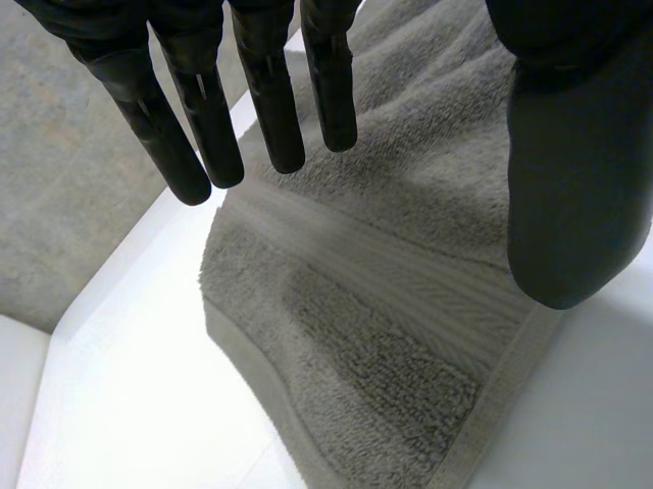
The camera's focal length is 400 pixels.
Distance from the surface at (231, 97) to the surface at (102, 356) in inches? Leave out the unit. 17.2
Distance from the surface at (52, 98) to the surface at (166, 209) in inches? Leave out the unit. 8.4
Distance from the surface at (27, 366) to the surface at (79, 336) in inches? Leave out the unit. 4.0
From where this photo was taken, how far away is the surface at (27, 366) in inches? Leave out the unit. 20.0
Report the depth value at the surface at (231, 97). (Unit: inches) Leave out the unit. 25.2
